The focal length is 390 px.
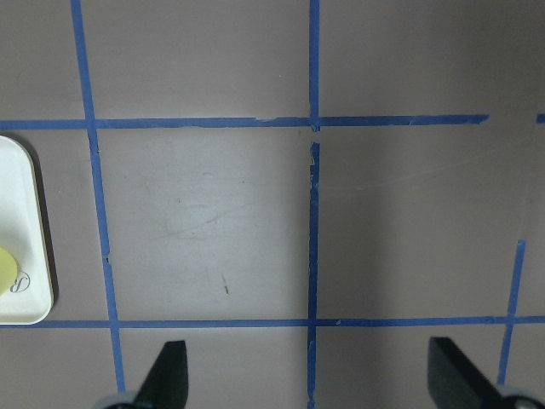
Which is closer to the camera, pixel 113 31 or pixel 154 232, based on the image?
pixel 113 31

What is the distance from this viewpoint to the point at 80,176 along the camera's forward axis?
0.438 metres

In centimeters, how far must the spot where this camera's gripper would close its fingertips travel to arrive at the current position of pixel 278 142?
29.6

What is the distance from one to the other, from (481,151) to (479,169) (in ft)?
0.064

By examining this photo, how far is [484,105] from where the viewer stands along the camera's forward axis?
41.8 cm

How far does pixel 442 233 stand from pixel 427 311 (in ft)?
0.324

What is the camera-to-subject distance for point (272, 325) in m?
0.482

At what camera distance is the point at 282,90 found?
41.5 cm

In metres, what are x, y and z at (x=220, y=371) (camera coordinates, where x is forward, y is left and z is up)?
(0.499, 0.068, -0.210)

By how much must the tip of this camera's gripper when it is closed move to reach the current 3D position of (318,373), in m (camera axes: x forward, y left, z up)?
(0.339, -0.042, -0.154)

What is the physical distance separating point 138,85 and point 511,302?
0.496 meters

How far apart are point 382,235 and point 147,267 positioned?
27.6 cm

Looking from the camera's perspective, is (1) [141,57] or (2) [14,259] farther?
(2) [14,259]

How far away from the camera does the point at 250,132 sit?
1.397 feet

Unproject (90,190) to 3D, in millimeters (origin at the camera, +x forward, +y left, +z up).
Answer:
(442, 206, 18)

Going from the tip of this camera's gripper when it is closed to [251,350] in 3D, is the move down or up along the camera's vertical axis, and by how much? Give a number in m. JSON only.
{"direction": "down", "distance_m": 0.122}

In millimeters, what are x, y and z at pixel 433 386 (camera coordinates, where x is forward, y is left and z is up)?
(143, -58, -65)

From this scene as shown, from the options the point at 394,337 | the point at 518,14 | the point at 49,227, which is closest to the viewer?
the point at 518,14

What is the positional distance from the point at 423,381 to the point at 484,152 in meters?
0.293

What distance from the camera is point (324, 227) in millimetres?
452

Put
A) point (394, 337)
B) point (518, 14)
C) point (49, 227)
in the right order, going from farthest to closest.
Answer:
point (394, 337), point (49, 227), point (518, 14)

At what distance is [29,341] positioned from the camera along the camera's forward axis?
1.604 feet

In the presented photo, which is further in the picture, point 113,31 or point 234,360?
point 234,360

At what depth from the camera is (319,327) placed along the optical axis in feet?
1.585

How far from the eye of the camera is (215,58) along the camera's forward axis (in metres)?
0.407

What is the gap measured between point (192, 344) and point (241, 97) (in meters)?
0.303

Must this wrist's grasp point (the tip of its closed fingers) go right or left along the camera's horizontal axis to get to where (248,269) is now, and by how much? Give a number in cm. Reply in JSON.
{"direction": "left", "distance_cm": 4.4}
